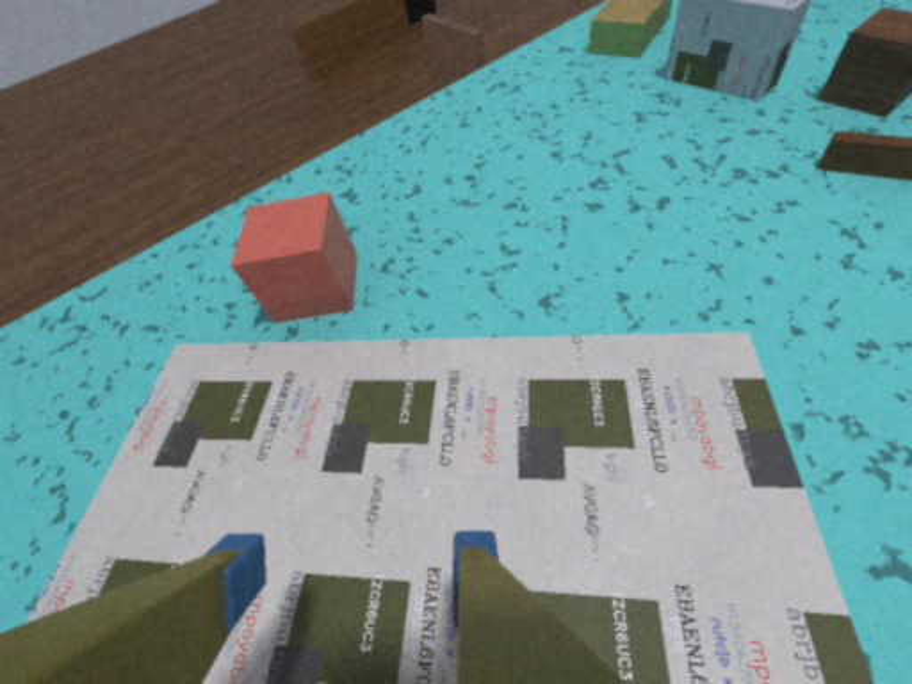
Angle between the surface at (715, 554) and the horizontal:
0 deg
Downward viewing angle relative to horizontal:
53 deg
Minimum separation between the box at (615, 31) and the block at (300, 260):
11 in
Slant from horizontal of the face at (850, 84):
90 deg
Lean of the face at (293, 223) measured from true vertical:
90 deg
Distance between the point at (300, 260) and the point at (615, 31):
13 in
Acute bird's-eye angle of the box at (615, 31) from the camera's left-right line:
58 deg
